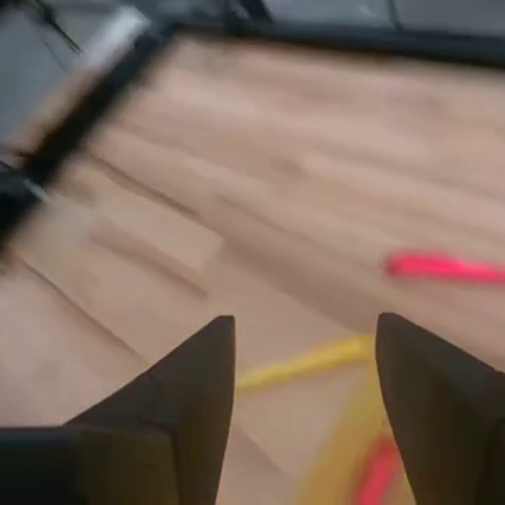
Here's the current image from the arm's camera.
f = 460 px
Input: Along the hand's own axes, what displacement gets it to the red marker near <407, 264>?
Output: 3.9 inches right, 3.0 inches down and 9.2 inches forward.
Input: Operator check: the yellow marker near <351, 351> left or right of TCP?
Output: Right.
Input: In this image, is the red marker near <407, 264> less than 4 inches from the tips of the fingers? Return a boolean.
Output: False
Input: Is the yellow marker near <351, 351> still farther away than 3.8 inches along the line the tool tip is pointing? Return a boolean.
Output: True
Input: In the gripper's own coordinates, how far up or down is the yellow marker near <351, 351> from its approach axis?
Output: 4.9 inches down.
